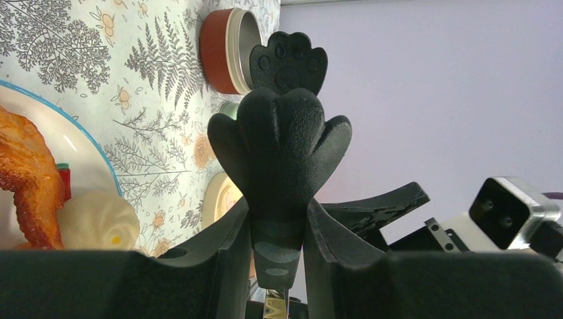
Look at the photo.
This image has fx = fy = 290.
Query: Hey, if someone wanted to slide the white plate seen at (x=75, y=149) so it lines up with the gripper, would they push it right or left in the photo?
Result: right
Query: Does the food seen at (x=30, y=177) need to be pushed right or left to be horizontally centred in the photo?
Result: right
